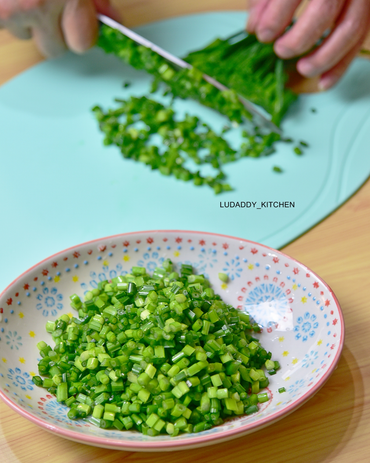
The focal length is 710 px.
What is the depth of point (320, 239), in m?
0.448
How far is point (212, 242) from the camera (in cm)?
40.8
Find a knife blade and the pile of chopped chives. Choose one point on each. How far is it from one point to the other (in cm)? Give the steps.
Knife blade: pixel (187, 65), depth ≈ 52.8 cm
Pile of chopped chives: pixel (155, 355), depth ≈ 35.2 cm
Gap across the image ≈ 18.6 cm
Depth gap = 52.8 - 35.2 = 17.6 cm
Total distance = √(gap across the image² + depth gap²) = √(18.6² + 17.6²) = 25.6 cm
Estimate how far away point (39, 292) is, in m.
0.394
